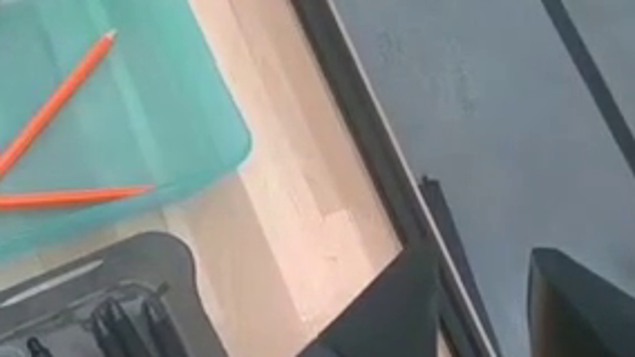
How far are the point at x=412, y=105 and the point at x=32, y=188 from each other (centimetres)? A rough figure will do.
131 cm
Which is the more distant of the point at x=235, y=152 and the point at x=595, y=217?
the point at x=595, y=217
Give the range difference of the point at x=412, y=105 relative to the point at x=83, y=128. Use centimetres. A rough figure will do.
120 cm
Say the depth of the point at x=504, y=25. Use centimetres. A rough figure will do.
191 cm
Quick one: depth of the point at x=410, y=59 (centimetres)? A rough figure will do.
175 cm
Tell me the distance from the viewpoint to the point at x=32, y=188. Use centimetres. A rough figure will do.
48 cm
How far do you reckon the point at x=83, y=128 is from the point at x=504, y=25 (centimetres)? A rough figure will do.
160 cm
